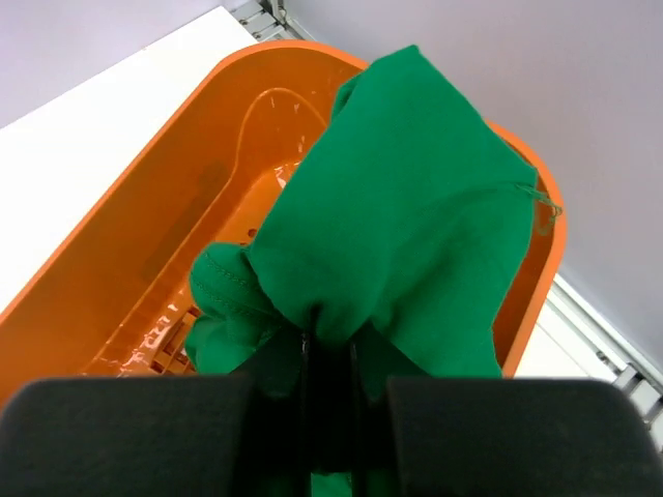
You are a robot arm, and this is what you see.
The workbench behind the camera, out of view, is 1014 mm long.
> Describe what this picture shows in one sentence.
A dark gripper holds a piece of green fabric over an orange plastic basket on a white surface, with grey panels and metal rails around it.
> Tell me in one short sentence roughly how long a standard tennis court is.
A standard tennis court is about 23.8 metres long.
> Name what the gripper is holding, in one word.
Cloth
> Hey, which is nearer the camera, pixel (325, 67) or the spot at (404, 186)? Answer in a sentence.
The nearer to the camera, of pixel (325, 67) and the spot at (404, 186), is the spot at (404, 186).
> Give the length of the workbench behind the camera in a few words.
1014 mm long
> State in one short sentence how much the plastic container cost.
I can't tell its price from the photo.
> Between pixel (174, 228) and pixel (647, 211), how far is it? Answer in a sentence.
The segment joining pixel (647, 211) and pixel (174, 228) has a length of 15.5 inches.
